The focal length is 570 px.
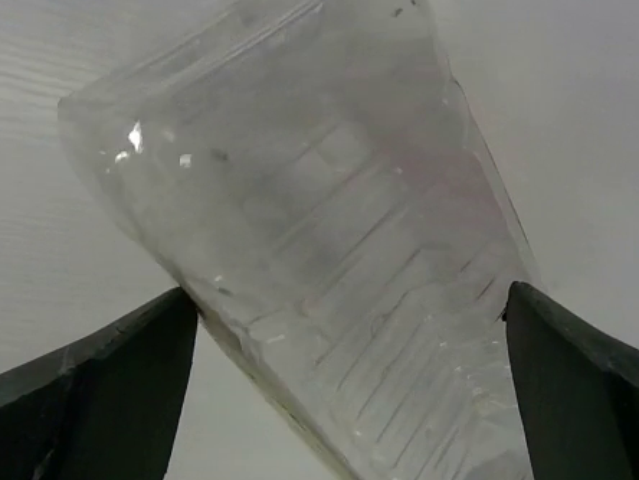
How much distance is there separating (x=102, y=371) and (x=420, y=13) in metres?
0.14

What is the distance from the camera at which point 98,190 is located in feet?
0.65

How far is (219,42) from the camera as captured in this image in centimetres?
16.9

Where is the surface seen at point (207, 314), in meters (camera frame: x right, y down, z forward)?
(-0.030, 0.020, 0.160)

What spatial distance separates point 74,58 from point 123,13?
21 millimetres

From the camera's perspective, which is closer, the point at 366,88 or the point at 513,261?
the point at 366,88

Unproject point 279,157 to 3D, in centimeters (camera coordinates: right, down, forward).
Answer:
(-1.2, -2.5, 17.1)

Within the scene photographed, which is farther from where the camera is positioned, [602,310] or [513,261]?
[602,310]

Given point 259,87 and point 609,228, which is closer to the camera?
point 259,87

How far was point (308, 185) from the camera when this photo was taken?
17.4cm

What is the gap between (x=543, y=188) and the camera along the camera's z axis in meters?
0.21

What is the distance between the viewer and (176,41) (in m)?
0.17

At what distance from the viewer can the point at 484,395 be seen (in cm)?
21.7

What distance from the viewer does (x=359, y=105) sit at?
0.17 metres

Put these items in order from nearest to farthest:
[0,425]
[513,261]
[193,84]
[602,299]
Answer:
1. [0,425]
2. [193,84]
3. [513,261]
4. [602,299]

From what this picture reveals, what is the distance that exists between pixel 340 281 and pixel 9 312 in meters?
0.13

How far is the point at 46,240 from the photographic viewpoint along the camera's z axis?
207 millimetres

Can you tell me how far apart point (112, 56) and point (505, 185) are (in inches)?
5.48

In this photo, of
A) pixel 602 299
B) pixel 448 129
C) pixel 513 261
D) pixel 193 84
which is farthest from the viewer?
pixel 602 299

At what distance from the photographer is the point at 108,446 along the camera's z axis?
4.05 inches

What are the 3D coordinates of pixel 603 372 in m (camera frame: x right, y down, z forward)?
(0.043, 0.020, 0.083)

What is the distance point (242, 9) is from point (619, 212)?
160 mm

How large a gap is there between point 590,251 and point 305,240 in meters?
0.12
